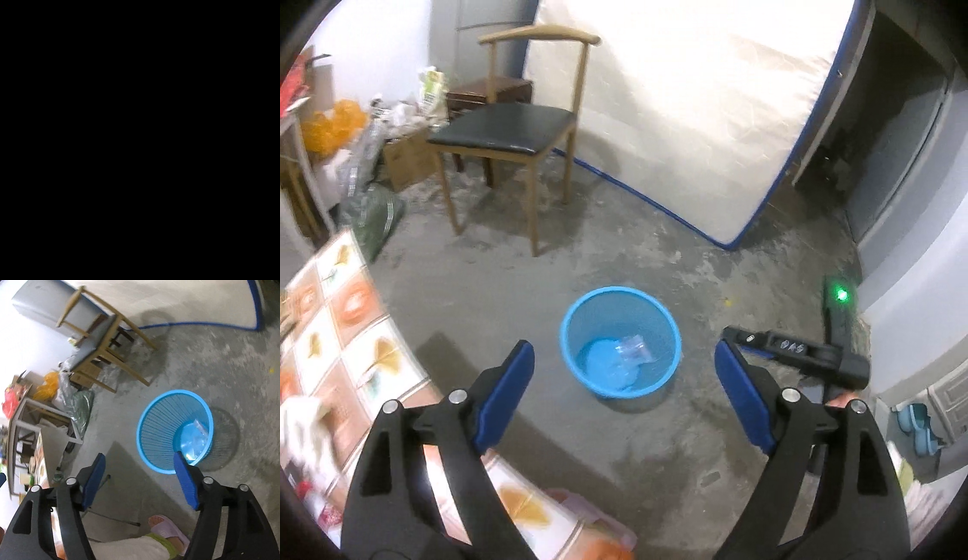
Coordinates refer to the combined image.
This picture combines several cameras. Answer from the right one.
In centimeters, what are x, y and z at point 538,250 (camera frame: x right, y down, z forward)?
(-31.1, -8.7, 90.2)

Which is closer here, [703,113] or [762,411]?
[762,411]

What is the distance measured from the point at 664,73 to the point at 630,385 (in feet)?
3.574

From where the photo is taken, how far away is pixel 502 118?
0.649 meters

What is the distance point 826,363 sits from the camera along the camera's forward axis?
0.184m

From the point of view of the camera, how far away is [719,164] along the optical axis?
35.72 inches

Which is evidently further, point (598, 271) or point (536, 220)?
point (598, 271)

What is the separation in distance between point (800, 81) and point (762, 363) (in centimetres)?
98.9

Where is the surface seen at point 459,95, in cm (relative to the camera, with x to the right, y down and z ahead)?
(-68.7, -73.3, 73.9)

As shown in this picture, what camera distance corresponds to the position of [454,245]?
2.739 feet

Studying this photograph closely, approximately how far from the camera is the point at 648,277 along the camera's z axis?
928 mm

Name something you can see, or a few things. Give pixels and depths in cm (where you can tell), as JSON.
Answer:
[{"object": "patterned cloth", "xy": [336, 343]}, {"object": "blue mesh waste basket", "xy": [658, 319]}, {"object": "wooden chair", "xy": [507, 126], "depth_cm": 62.2}, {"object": "mattress", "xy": [688, 108], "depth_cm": 84.3}, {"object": "clear plastic cup", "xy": [634, 350]}]

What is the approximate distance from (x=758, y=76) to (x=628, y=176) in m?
0.738

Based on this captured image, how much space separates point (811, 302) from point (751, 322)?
45.3cm

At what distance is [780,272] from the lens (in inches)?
44.05

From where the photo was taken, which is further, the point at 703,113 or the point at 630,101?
the point at 630,101

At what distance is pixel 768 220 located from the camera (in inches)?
54.39

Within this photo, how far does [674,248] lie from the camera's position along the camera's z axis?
1.047m
